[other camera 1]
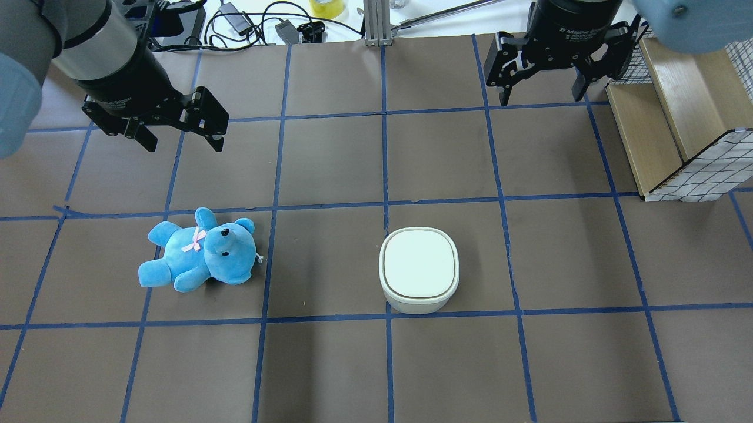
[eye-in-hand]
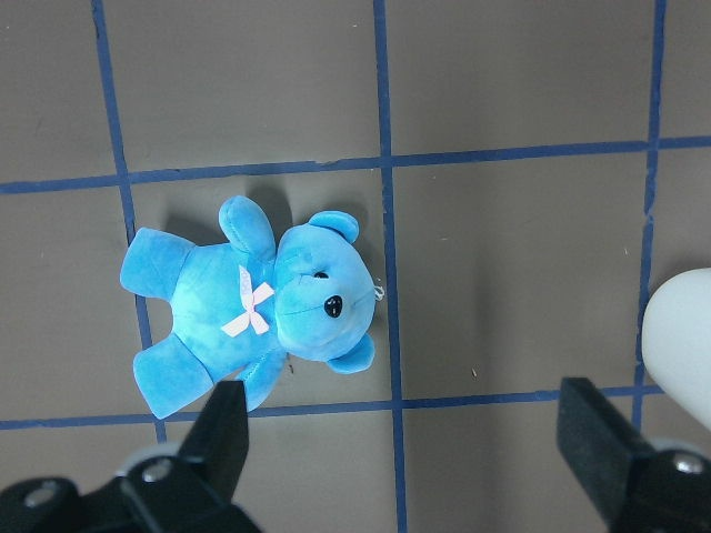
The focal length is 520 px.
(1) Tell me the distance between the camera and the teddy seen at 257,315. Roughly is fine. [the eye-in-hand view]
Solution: 0.42 meters.
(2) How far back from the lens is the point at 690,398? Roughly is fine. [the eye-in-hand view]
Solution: 0.42 meters.
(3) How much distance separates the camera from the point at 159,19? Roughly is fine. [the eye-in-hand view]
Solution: 0.45 meters.
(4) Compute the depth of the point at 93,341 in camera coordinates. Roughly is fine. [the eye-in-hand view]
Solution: 0.49 meters.
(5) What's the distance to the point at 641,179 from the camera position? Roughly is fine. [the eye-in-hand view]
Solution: 0.47 meters.
